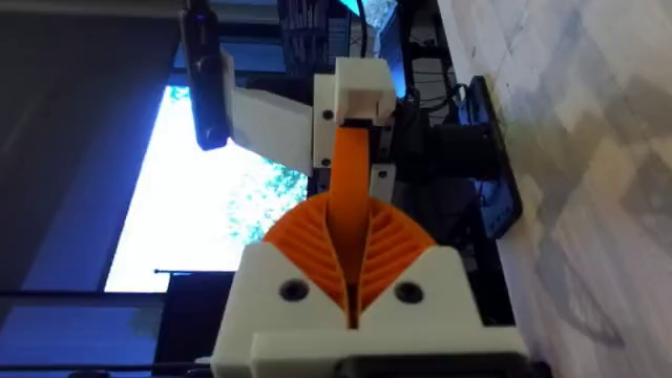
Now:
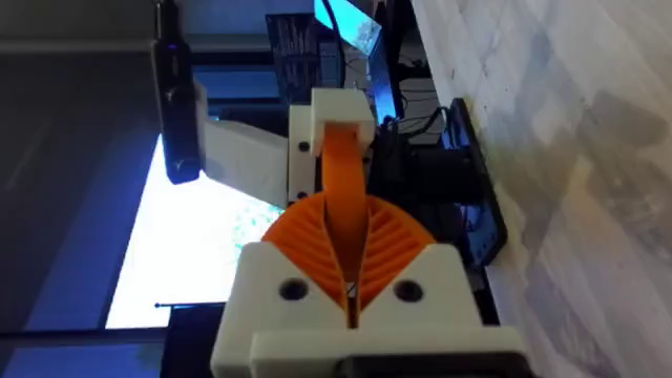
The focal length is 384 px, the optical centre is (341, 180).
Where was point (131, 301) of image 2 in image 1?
[131, 266]
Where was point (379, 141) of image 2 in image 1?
[401, 111]
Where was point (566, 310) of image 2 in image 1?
[578, 280]
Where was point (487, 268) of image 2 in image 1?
[499, 241]
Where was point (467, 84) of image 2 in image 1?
[489, 62]
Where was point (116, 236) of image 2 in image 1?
[116, 202]
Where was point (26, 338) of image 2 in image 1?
[27, 296]
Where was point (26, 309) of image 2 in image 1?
[26, 268]
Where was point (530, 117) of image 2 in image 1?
[556, 96]
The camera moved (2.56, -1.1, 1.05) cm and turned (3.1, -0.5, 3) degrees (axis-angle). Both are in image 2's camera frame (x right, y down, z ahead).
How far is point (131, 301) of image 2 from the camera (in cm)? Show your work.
In image 1: (131, 266)
Lens distortion: small
Without the rotation = (131, 266) rotated by (-3.1, 0.5, -3) degrees = (138, 299)
Parallax in x = 138 - 131 = 7 px, too small to triangulate
Depth by eye ≈ 210.0 cm
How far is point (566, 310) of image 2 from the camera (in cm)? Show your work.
In image 1: (578, 280)
Lens distortion: small
Without the rotation = (578, 280) rotated by (-3.1, 0.5, -3) degrees = (592, 290)
Parallax in x = 592 - 566 = 26 px
Pixels from centre = 592 - 341 = 251 px
Depth = (focal length · move right - pixels from centre · move ahead) / parallax = (384 · 2.56 - 251 · 1.05) / 26 = (983.04 - 263.55) / 26 = 719.49 / 26 = 27.7 cm
